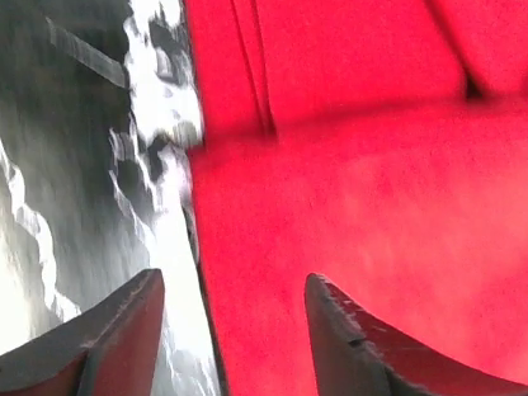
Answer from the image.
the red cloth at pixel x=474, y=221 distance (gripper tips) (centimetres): 15.0
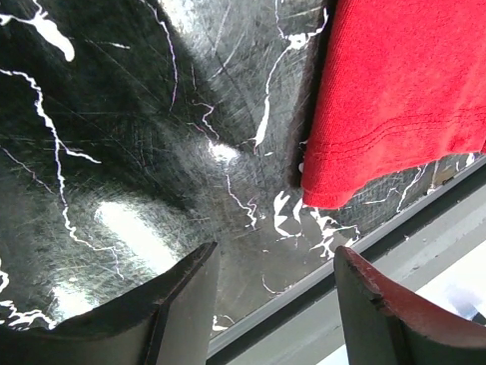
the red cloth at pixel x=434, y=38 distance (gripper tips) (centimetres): 10.3
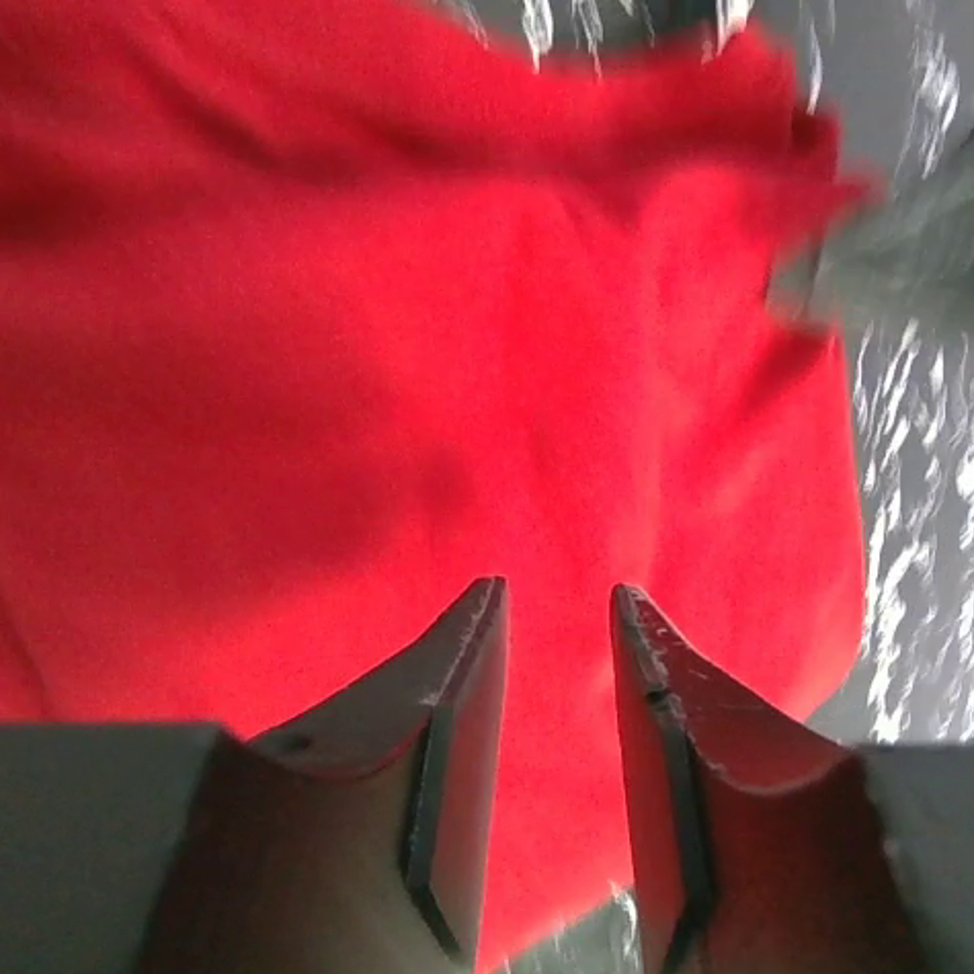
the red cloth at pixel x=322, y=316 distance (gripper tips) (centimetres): 6.9
